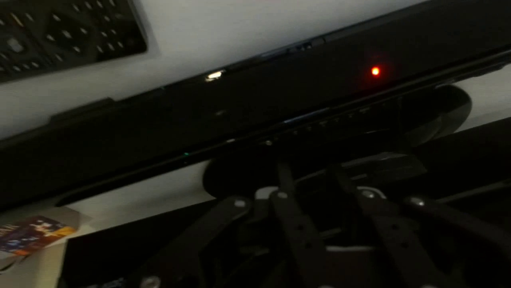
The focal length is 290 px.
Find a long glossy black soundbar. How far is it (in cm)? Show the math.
Pixel: (110, 144)
Edge pixels: (242, 62), (265, 137)
Size in pixels = sqrt((265 - 242)^2 + (137 - 62)^2) = 78 px
True size ≈ 7.6 cm
Depth = focal length * true size / size in pixels = 290 * 7.6 / 78 = 28.3 cm
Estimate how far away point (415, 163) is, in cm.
38.8
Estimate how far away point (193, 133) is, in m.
0.27
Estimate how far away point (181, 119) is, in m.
0.28
